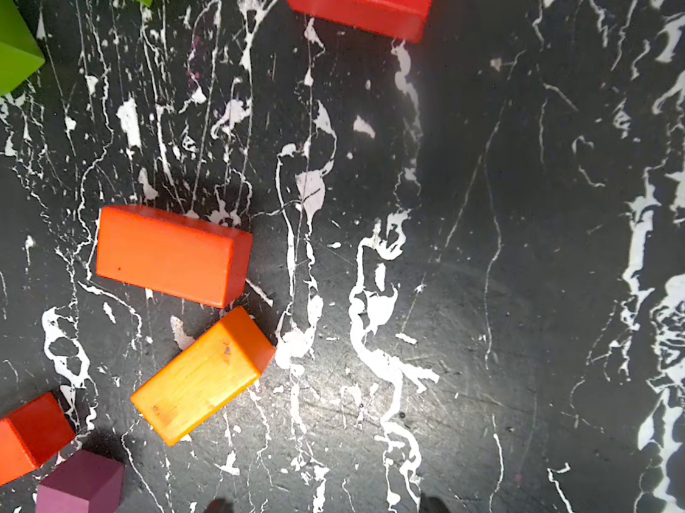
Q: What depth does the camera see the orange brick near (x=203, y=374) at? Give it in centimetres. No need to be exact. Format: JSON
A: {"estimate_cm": 18}
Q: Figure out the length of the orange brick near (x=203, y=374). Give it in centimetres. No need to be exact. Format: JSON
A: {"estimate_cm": 7}
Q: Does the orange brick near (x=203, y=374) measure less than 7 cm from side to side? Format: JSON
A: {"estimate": true}
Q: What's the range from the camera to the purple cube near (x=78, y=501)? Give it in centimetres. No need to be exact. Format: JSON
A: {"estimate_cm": 21}
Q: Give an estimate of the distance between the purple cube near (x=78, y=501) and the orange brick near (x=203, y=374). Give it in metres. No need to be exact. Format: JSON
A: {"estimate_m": 0.10}
